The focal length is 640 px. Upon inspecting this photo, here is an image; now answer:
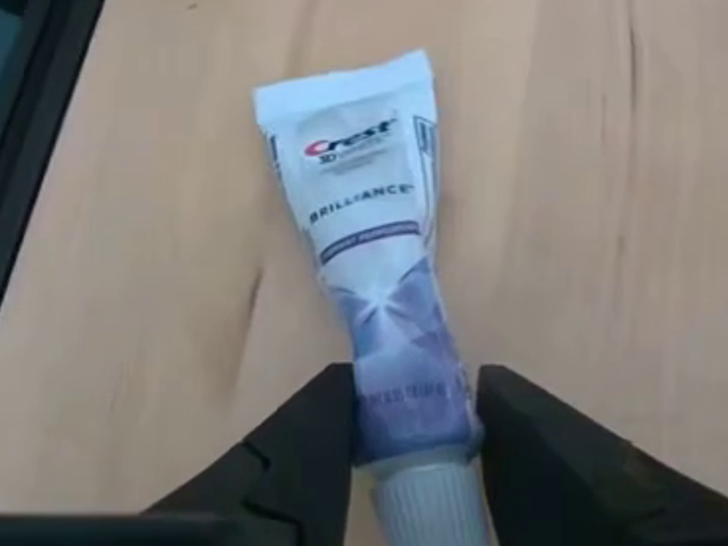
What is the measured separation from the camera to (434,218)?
0.13 meters

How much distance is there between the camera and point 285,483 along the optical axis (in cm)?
6.5

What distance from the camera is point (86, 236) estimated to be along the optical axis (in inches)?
5.51

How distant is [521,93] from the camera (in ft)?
0.44

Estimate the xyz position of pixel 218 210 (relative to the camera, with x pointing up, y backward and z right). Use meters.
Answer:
(0.013, -0.136, -0.031)

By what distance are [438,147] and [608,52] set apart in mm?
41

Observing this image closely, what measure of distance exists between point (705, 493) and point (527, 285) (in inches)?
2.35

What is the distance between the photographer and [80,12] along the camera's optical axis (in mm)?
158

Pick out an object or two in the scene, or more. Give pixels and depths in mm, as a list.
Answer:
- white cap (428, 525): 93 mm
- white Crest toothpaste tube (370, 258): 107 mm

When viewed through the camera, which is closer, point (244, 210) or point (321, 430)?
point (321, 430)

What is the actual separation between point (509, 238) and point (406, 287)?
0.03 m

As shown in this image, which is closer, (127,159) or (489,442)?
(489,442)

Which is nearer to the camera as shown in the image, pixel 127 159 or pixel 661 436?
pixel 661 436

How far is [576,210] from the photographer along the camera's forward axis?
0.407ft

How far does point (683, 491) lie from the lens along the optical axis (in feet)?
0.21

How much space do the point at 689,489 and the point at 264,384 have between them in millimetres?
79

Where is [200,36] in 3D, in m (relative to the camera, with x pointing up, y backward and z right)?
(0.055, -0.150, -0.038)

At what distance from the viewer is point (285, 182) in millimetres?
119
